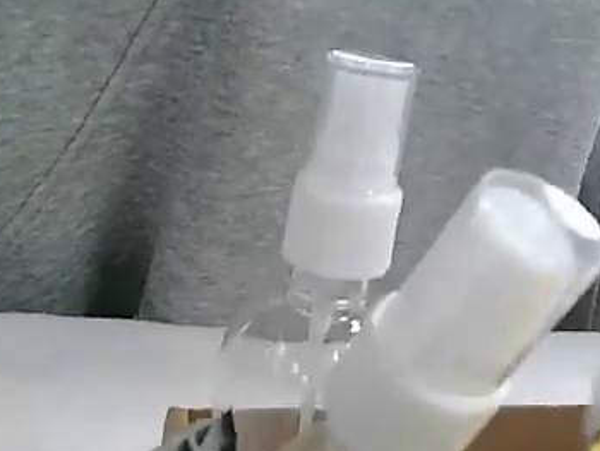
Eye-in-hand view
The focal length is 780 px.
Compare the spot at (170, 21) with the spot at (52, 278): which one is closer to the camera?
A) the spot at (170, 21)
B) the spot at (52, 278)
A) the spot at (170, 21)
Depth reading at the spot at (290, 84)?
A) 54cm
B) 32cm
B) 32cm
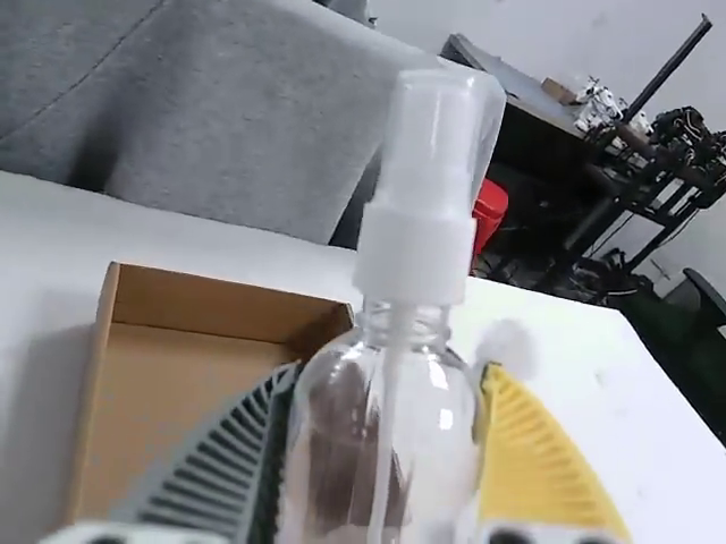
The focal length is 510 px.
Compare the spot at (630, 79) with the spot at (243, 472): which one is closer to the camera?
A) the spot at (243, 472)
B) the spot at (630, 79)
A) the spot at (243, 472)
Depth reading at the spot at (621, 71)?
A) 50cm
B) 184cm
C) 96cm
B) 184cm
